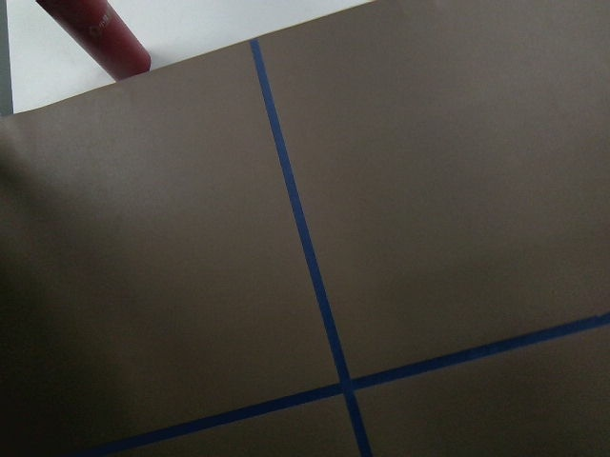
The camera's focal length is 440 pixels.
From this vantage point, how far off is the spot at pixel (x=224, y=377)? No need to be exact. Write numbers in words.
forty-three centimetres
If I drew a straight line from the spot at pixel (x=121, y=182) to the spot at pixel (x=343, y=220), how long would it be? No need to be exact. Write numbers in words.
twenty-five centimetres
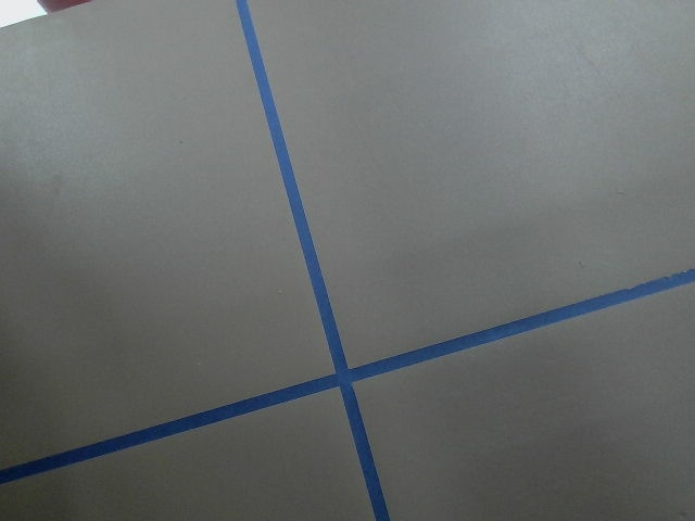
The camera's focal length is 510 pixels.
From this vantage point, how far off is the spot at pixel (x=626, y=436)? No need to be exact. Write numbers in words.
thirty-seven centimetres
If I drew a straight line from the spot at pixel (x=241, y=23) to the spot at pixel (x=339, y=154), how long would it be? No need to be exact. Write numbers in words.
sixteen centimetres
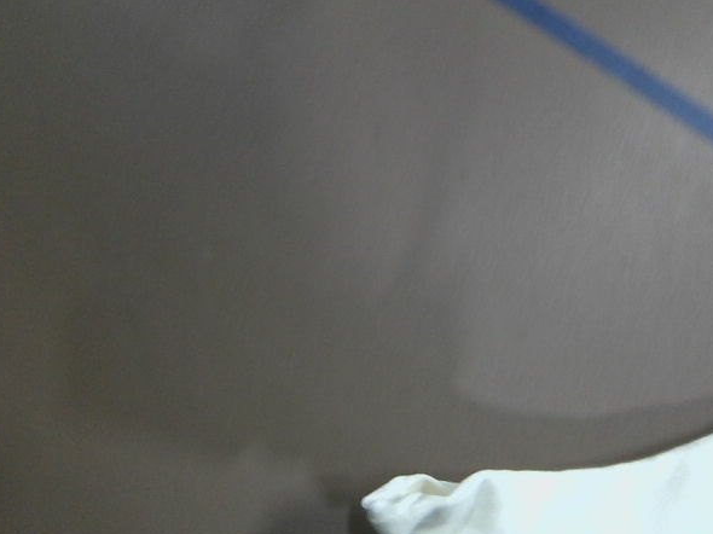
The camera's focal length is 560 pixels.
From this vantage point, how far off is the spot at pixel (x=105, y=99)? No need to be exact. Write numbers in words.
nineteen centimetres
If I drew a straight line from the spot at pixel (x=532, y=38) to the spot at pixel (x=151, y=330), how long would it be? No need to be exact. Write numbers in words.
seventeen centimetres
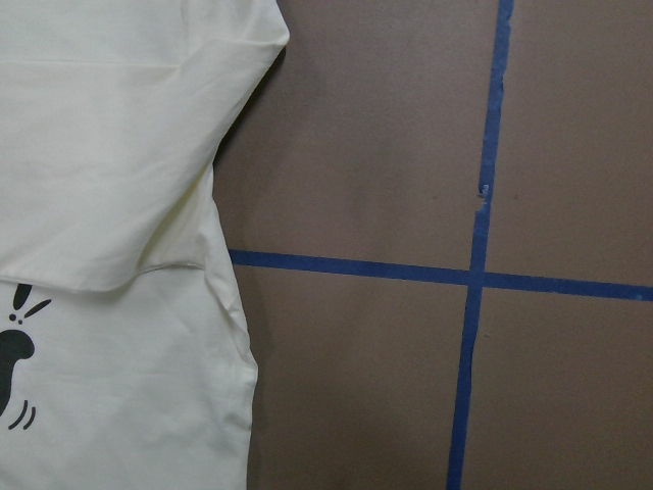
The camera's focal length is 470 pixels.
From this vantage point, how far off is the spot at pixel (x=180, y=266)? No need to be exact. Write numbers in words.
thirty-two centimetres
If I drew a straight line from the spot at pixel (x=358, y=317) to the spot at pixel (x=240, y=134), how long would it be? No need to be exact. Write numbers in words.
fifteen centimetres
